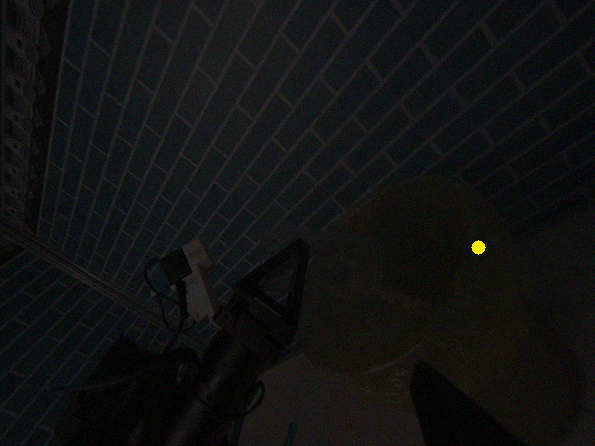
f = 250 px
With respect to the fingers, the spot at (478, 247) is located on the right.
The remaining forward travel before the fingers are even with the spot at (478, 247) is 0.116 m.
